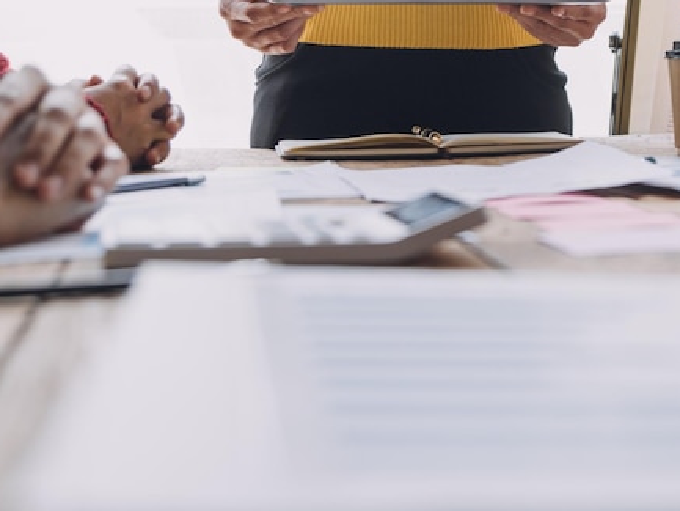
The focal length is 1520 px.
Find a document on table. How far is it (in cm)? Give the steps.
Pixel: (509, 176)
Opposite edges: (349, 183), (663, 170)
Size in pixels = sqrt((663 - 349)^2 + (183 - 170)^2) = 314 px
Real size ≈ 24.0 cm
Distance = focal length * real size / size in pixels = 1520 * 24.0 / 314 = 116.2 cm
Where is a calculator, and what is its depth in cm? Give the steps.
Pixel: (289, 233)
Opposite edges: (101, 239), (484, 220)
Size in pixels = sqrt((484 - 101)^2 + (239 - 220)^2) = 383 px
Real size ≈ 22.3 cm
Distance = focal length * real size / size in pixels = 1520 * 22.3 / 383 = 88.5 cm
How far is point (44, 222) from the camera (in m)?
0.936
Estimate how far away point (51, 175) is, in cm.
93.9
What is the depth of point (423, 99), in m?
1.555
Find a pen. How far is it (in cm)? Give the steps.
Pixel: (154, 181)
Opposite edges: (115, 184), (204, 176)
Size in pixels = sqrt((204 - 115)^2 + (184 - 176)^2) = 89 px
Real size ≈ 6.9 cm
Distance = focal length * real size / size in pixels = 1520 * 6.9 / 89 = 117.8 cm
